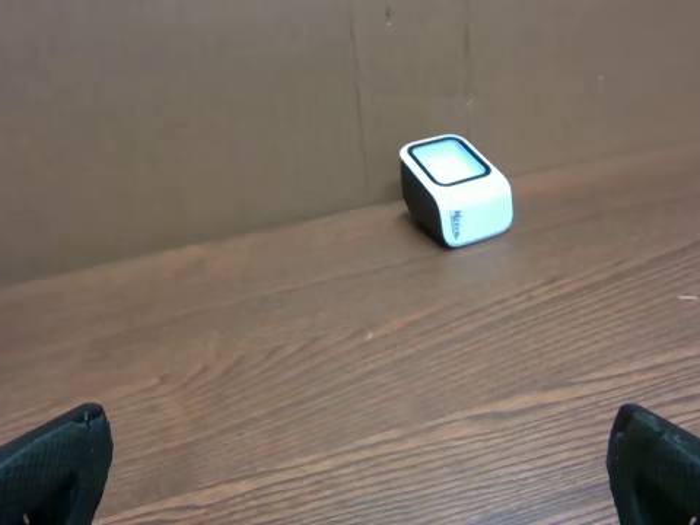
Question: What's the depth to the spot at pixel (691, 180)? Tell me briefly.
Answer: The range from the camera to the spot at pixel (691, 180) is 58.7cm.

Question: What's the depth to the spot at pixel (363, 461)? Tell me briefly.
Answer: The range from the camera to the spot at pixel (363, 461) is 29.3cm.

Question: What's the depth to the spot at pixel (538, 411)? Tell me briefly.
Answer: The range from the camera to the spot at pixel (538, 411) is 30.8cm.

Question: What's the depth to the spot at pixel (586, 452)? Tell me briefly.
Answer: The range from the camera to the spot at pixel (586, 452) is 27.8cm.

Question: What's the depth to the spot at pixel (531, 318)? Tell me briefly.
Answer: The range from the camera to the spot at pixel (531, 318) is 39.2cm.

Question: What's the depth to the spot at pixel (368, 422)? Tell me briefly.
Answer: The range from the camera to the spot at pixel (368, 422) is 32.0cm.

